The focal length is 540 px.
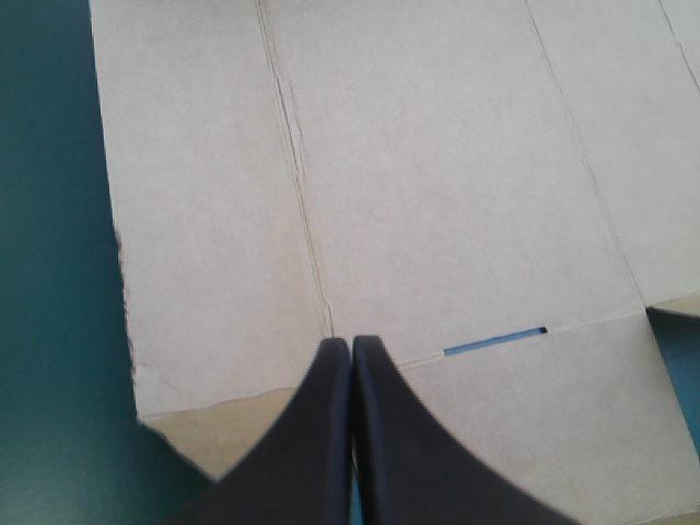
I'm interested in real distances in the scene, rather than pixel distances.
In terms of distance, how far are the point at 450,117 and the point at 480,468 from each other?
0.295 metres

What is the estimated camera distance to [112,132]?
0.317m

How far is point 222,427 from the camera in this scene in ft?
0.895

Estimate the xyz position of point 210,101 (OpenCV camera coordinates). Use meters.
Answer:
(-0.082, -0.082, 0.329)

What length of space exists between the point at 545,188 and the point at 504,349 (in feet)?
0.339

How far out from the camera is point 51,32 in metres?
0.334

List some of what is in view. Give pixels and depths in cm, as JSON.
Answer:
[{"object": "box", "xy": [438, 164], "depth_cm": 33.0}]

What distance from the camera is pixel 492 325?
30.3cm

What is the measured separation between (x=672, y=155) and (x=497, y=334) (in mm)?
169

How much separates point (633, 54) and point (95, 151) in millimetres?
352

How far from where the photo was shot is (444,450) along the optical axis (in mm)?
74

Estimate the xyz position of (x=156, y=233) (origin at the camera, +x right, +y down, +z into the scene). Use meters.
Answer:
(-0.105, -0.001, 0.301)

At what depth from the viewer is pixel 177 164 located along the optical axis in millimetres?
315

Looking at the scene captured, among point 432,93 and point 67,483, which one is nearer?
point 67,483

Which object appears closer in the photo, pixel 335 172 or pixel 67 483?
pixel 67 483

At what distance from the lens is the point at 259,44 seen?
0.345 meters

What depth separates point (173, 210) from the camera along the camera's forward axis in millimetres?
306
